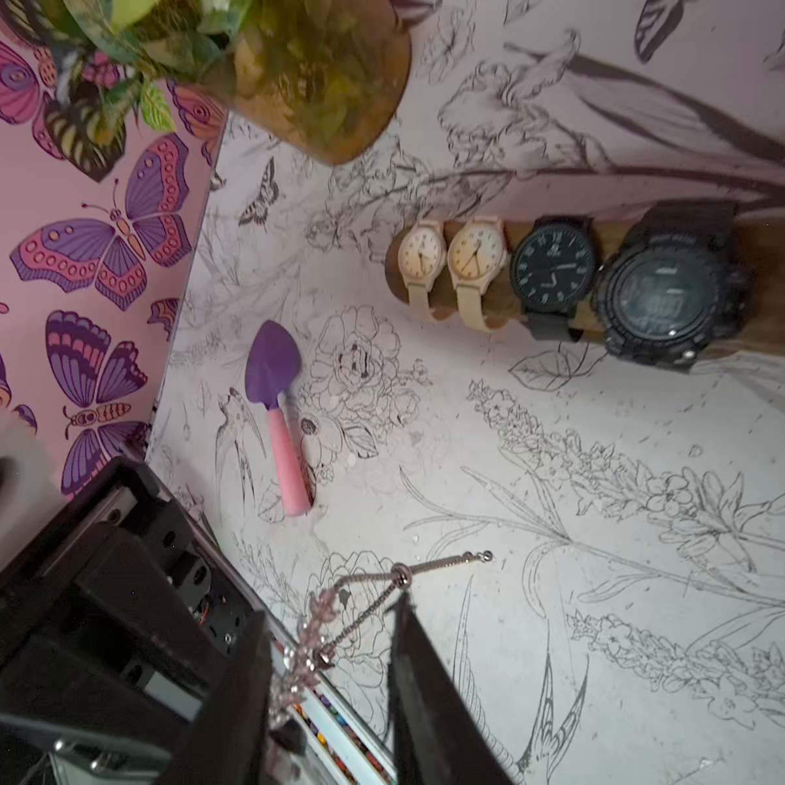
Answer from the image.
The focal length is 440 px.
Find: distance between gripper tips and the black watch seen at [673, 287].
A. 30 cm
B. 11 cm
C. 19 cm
C
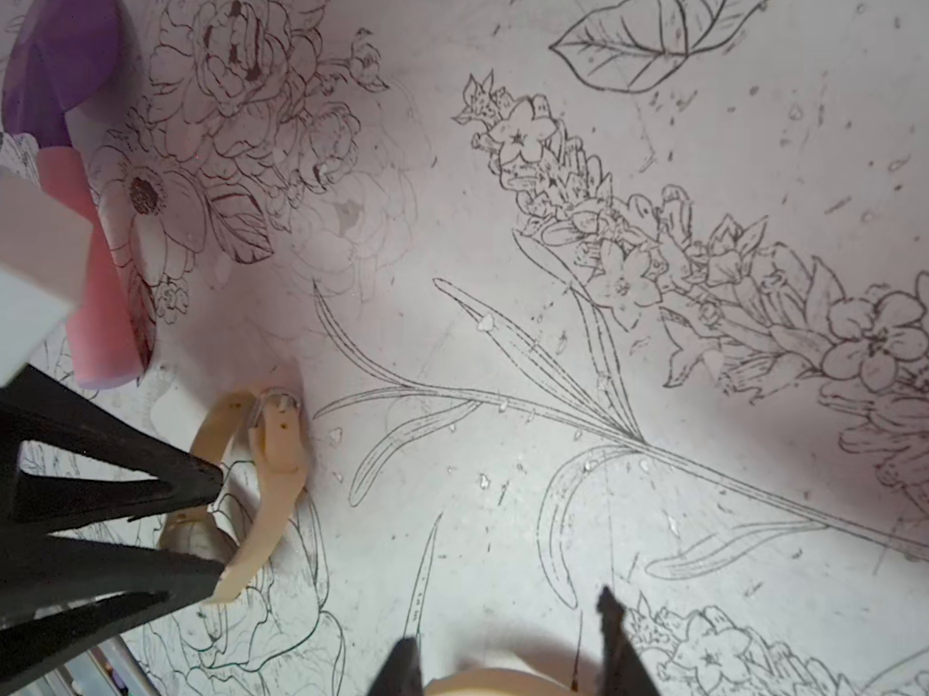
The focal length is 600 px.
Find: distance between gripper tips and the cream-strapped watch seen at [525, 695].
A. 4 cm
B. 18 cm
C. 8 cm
C
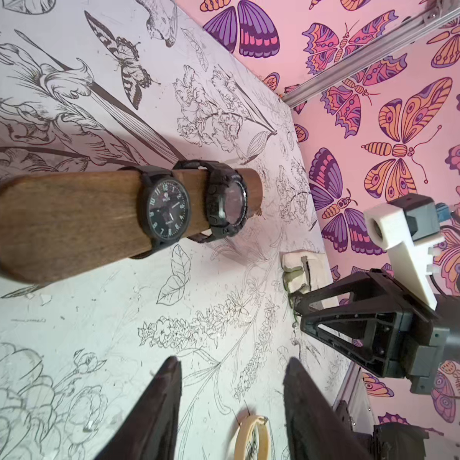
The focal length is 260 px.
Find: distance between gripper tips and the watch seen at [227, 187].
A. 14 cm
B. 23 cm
A
